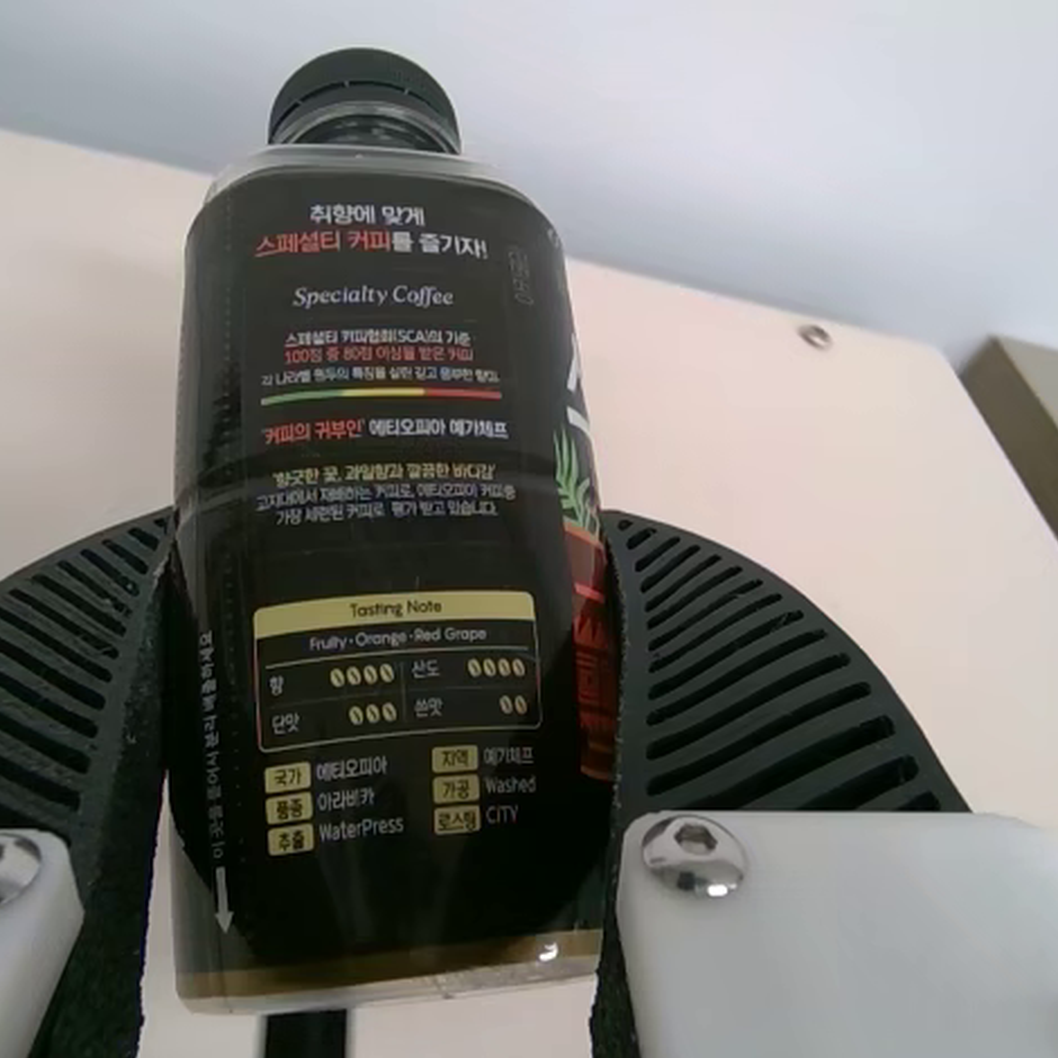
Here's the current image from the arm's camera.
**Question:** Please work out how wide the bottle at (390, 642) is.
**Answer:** approximately 50 mm

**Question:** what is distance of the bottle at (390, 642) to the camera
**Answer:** approximately 94 mm

